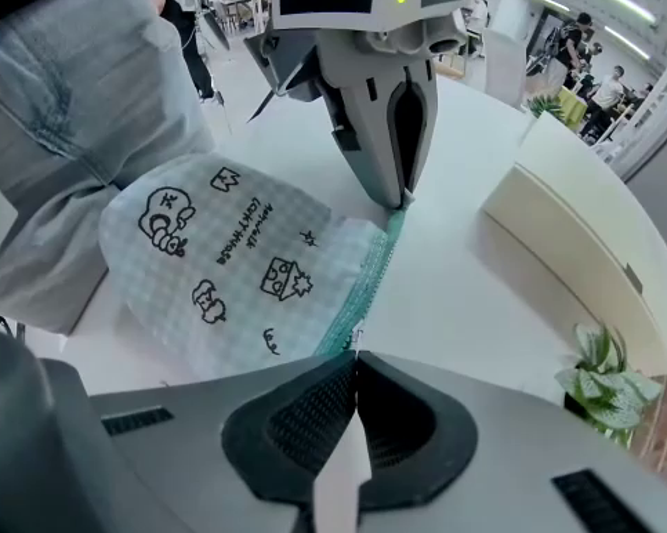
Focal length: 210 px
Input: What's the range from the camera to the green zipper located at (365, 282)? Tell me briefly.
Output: About 13.0 cm from the camera.
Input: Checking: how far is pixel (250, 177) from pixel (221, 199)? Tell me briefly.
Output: My estimate is 2.4 cm.
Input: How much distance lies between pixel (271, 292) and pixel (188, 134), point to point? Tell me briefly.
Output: Around 21.9 cm.
